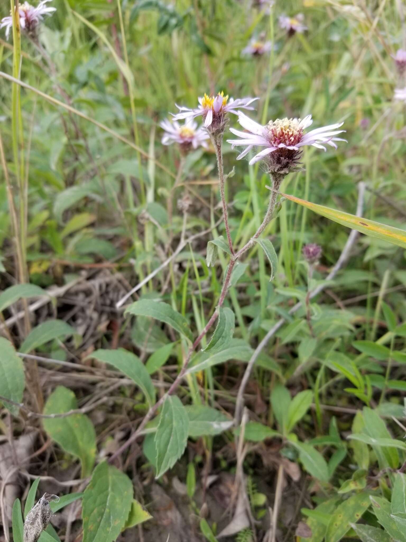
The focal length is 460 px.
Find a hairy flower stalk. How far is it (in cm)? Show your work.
Location: (217, 132)
Edge pixels: (213, 96), (233, 254)
Apparent span = sqrt((233 - 213)^2 + (254 - 96)^2) = 159 px
True span: about 4.7 cm
Depth = focal length * true span / apparent span = 460 * 4.7 / 159 = 13.6 cm
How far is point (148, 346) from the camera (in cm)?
20.3
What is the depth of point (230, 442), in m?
0.185
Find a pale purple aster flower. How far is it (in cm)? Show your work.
Location: (281, 140)
Edge pixels: (229, 142), (344, 139)
Apparent span = sqrt((344 - 229)^2 + (142 - 139)^2) = 115 px
True span: about 3.3 cm
Depth = focal length * true span / apparent span = 460 * 3.3 / 115 = 13.2 cm
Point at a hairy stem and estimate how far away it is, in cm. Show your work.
Location: (182, 370)
Edge pixels: (110, 461), (234, 260)
Apparent span = sqrt((234 - 110)^2 + (461 - 260)^2) = 236 px
True span: about 8.4 cm
Depth = focal length * true span / apparent span = 460 * 8.4 / 236 = 16.4 cm
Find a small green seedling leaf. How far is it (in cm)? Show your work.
Location: (256, 432)
Edge pixels: (234, 430), (281, 435)
Apparent span = sqrt((281 - 234)^2 + (435 - 430)^2) = 47 px
True span: about 1.8 cm
Depth = focal length * true span / apparent span = 460 * 1.8 / 47 = 17.6 cm
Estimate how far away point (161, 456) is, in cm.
14.5
